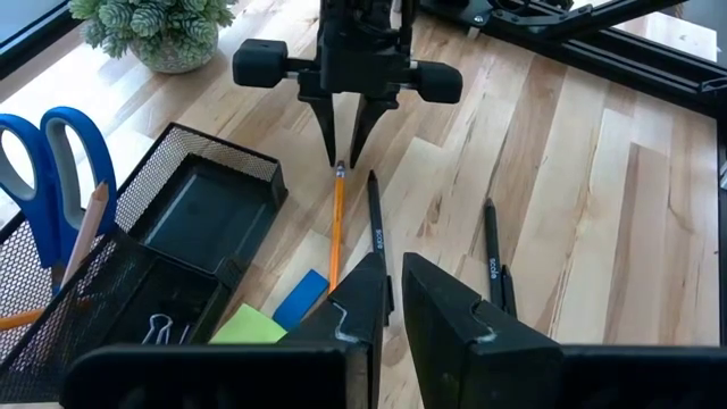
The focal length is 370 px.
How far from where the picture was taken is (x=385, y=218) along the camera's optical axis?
340mm

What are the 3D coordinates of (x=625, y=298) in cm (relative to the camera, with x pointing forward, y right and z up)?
(32.1, 22.8, -8.0)

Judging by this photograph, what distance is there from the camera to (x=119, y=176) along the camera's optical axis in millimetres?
339

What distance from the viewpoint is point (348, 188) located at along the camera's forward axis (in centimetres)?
35.3

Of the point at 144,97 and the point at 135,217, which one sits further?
the point at 144,97

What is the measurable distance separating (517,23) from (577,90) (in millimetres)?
111

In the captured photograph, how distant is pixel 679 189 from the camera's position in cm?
38.4

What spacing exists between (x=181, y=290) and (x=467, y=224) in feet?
0.82

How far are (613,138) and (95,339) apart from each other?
527mm

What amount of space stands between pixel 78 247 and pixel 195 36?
0.23 metres

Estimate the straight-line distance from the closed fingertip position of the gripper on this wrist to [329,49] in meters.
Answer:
0.20

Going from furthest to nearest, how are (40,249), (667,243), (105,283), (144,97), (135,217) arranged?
(144,97)
(667,243)
(135,217)
(105,283)
(40,249)

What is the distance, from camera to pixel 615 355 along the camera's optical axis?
35 millimetres

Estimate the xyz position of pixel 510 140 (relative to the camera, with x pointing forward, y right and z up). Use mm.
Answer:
(397, 156, 73)

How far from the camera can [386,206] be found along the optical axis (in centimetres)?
34.7

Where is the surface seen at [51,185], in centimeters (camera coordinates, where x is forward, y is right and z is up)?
(19.9, -17.2, 1.2)

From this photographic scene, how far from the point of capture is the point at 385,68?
0.888 ft

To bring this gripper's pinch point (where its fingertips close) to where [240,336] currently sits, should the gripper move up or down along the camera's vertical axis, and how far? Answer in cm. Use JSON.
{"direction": "down", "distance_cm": 7.8}

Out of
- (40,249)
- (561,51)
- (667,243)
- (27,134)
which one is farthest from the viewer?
(561,51)

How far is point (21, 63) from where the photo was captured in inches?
15.43

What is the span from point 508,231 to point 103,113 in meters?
0.42

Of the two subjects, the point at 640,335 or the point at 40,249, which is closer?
the point at 40,249

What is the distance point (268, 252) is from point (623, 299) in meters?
0.31

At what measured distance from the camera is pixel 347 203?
0.34 meters

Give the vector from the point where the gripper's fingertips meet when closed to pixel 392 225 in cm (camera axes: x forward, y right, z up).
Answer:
(22.7, 1.4, 0.3)

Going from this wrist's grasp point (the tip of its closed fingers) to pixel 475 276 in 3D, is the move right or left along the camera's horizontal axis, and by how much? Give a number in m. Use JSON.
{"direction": "right", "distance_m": 0.085}

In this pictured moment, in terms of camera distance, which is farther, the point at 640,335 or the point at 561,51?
the point at 561,51
